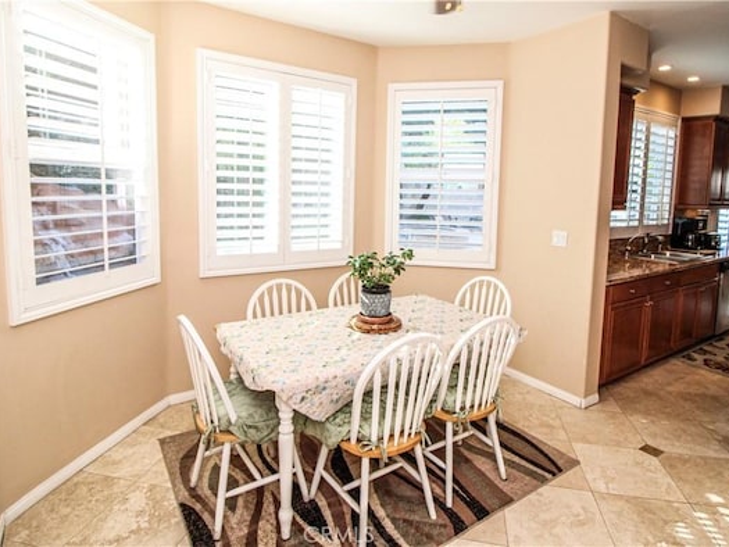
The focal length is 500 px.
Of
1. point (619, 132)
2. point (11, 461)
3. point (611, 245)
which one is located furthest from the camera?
point (611, 245)

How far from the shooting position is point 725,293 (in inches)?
194

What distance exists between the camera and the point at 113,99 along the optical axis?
9.20 feet

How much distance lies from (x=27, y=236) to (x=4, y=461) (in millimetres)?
984

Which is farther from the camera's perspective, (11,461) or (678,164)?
(678,164)

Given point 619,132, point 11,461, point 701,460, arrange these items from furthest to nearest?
point 619,132, point 701,460, point 11,461

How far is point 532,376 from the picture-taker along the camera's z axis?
12.8 ft

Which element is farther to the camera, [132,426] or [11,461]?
[132,426]

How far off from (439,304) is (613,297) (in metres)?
1.43

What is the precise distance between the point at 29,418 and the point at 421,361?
5.98ft

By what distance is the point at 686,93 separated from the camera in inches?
201

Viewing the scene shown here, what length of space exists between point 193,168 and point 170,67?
631 millimetres

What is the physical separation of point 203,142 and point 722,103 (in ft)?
16.5

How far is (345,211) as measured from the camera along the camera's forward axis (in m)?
4.05

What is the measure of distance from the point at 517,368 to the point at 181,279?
8.70 feet

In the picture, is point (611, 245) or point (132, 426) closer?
point (132, 426)

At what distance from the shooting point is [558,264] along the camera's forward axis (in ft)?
11.7

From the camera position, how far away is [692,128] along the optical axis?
16.8ft

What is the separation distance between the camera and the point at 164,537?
2199 millimetres

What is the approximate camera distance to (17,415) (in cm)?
232

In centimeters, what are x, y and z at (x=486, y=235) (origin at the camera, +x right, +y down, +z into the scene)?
(100, -31, 404)

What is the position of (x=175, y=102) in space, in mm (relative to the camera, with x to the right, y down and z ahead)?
(-1199, -1094, 3263)

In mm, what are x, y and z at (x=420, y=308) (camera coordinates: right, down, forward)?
(344, 217, 3047)
